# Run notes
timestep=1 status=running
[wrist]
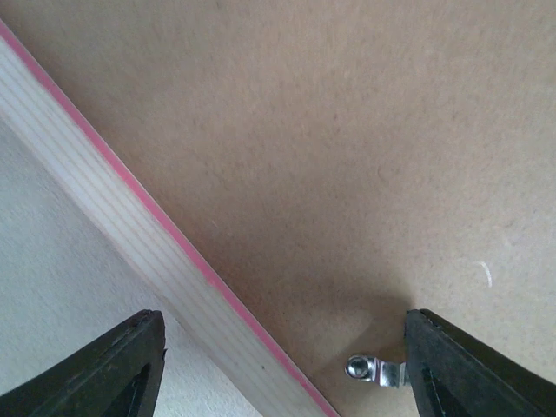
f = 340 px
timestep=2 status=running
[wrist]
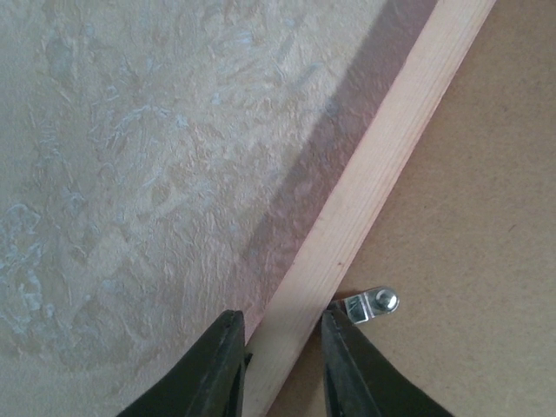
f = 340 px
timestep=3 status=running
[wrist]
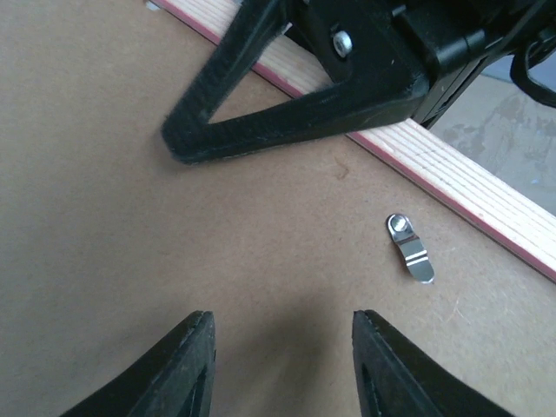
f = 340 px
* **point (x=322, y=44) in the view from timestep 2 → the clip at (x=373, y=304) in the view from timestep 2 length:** 8.9 cm
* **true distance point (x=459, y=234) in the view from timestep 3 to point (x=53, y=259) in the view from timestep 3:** 13.9 cm
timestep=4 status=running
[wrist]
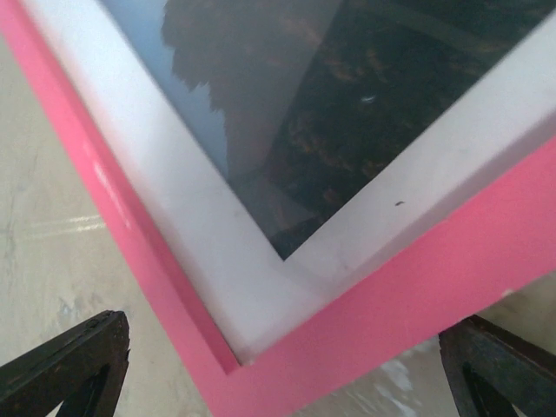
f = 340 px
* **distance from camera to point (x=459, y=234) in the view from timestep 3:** 11.1 cm
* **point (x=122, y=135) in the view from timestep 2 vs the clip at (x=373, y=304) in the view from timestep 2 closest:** the clip at (x=373, y=304) in the view from timestep 2
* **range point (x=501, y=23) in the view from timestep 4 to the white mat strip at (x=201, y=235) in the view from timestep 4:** 12.4 cm
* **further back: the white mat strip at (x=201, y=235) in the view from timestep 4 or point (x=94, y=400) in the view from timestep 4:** the white mat strip at (x=201, y=235) in the view from timestep 4
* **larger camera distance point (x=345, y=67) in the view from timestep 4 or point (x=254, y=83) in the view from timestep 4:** point (x=254, y=83) in the view from timestep 4
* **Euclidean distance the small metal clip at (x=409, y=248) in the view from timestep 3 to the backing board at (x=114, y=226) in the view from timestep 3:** 10.2 cm
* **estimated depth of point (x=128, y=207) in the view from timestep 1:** 8.9 cm
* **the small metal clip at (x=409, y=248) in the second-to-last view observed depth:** 11.0 cm
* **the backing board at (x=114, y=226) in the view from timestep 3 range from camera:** 12.1 cm
